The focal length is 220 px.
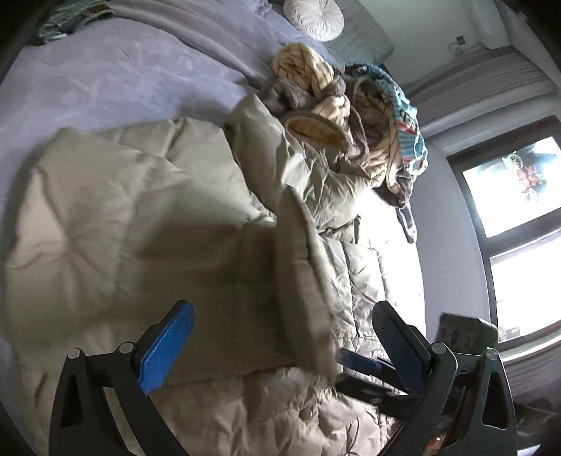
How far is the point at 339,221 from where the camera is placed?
301 millimetres

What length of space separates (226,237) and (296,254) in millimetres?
60

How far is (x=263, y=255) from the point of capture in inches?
7.31

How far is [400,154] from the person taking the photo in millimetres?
463

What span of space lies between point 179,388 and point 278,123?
0.920ft

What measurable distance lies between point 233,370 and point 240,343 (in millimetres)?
25

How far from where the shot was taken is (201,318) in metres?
0.14

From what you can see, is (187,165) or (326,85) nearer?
(187,165)

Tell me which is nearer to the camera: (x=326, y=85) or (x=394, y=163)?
(x=326, y=85)

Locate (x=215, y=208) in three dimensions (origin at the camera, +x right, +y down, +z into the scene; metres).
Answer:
(-0.055, -0.027, 0.176)

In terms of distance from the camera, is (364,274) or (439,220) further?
(439,220)

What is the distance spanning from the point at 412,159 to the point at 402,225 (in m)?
0.32

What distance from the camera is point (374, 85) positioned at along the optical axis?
0.45 meters

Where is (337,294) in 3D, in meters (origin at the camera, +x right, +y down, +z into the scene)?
(0.065, 0.063, 0.245)

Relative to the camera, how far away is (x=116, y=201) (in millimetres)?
119

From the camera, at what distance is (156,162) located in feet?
0.47

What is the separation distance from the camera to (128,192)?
12.7cm
